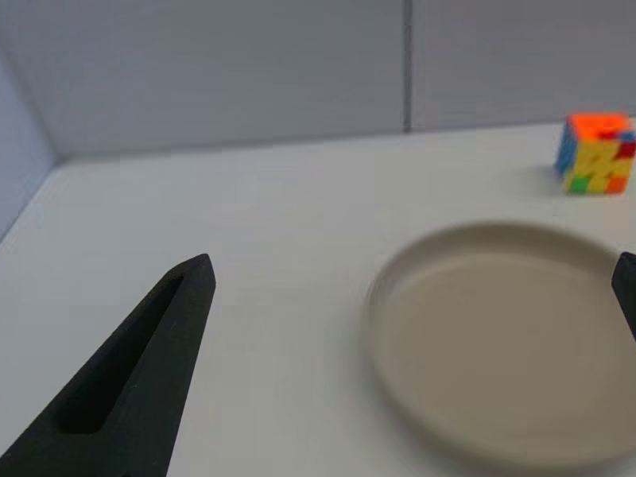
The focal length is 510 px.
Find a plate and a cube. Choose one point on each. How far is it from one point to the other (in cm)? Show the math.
Plate: pixel (510, 366), depth: about 34.6 cm
Cube: pixel (599, 148), depth: about 46.7 cm
Offset in the image plane: about 21.4 cm
Depth offset = 46.7 - 34.6 = 12.1 cm
Straight-line distance = sqrt(offset in the image plane^2 + depth offset^2) = sqrt(21.4^2 + 12.1^2) = 24.6 cm
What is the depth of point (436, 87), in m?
0.568
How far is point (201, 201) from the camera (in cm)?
51.5
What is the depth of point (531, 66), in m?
0.563
